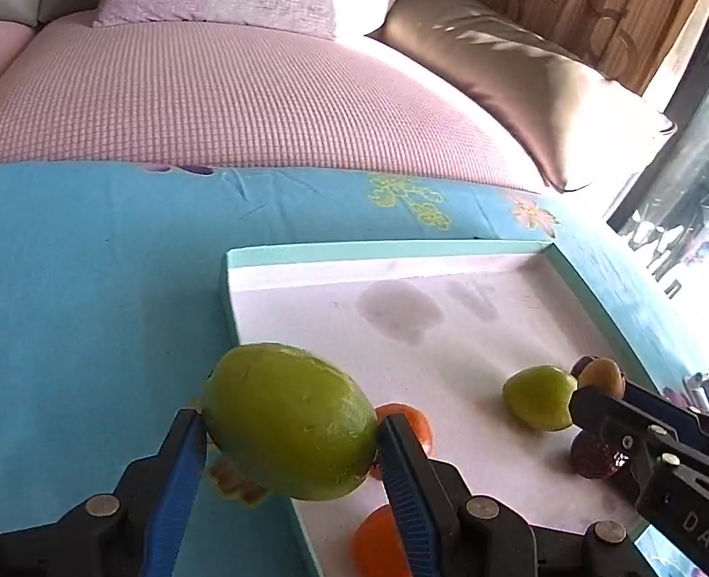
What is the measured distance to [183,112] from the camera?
370mm

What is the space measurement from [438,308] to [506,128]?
492mm

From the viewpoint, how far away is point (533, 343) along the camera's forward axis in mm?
312

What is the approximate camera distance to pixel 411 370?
253 millimetres

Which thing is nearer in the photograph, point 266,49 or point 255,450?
point 255,450

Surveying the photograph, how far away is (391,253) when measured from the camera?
28.9 centimetres

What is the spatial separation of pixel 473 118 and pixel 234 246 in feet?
1.521

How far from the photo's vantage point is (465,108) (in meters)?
0.614

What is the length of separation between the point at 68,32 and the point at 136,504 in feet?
2.212

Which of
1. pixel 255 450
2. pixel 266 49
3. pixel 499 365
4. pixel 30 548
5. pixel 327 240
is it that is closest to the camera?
pixel 30 548

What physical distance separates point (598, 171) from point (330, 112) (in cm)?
42.4

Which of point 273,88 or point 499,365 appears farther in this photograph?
point 273,88

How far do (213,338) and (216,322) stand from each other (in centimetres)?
1.1

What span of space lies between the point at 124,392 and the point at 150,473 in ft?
0.402

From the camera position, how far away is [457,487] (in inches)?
3.41

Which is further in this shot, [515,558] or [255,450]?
[255,450]

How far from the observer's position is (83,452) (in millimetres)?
156

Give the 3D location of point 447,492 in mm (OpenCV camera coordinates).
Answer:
(20, 41, 84)

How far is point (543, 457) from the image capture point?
24.2cm

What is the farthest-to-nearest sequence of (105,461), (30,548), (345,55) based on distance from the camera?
1. (345,55)
2. (105,461)
3. (30,548)

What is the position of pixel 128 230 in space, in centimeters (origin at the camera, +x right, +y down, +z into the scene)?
(-13.7, -3.7, 24.8)

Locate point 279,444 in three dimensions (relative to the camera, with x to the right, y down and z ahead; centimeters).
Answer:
(-1.7, 3.7, 9.9)

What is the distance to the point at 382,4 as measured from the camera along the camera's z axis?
82.0 centimetres
